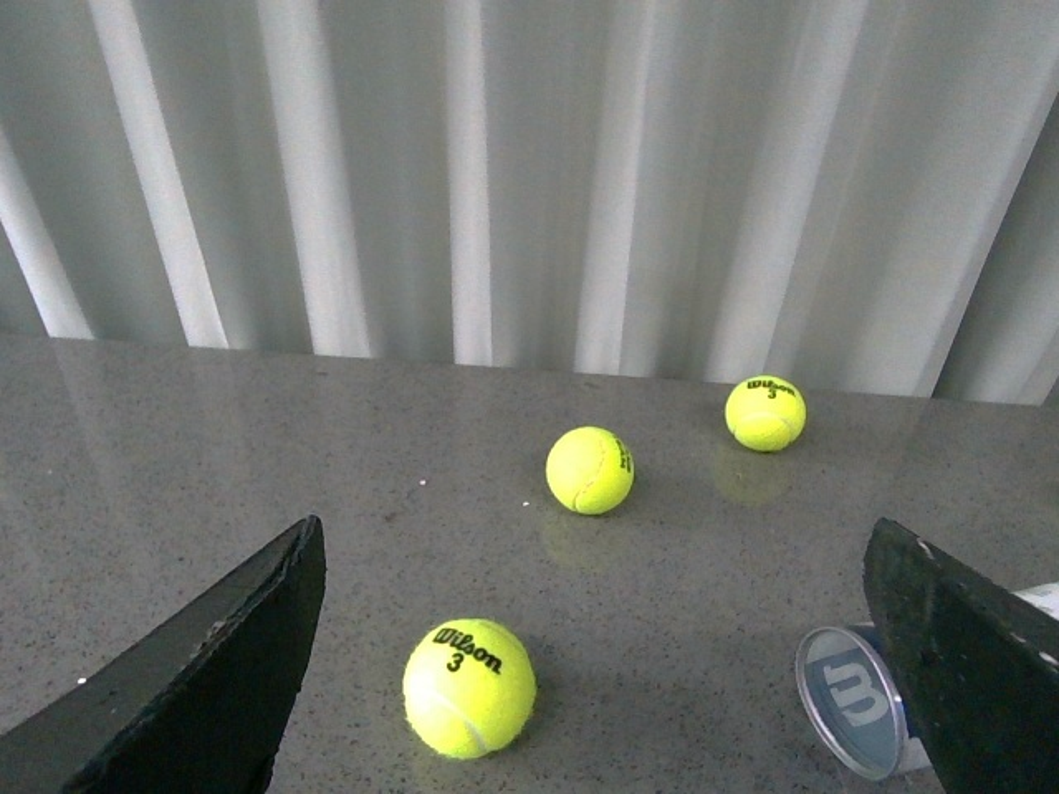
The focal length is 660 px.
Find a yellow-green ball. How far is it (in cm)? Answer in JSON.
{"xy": [469, 674], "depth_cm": 31.9}
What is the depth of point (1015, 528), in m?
0.531
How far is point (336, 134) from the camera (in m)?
0.588
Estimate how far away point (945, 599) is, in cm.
8.2
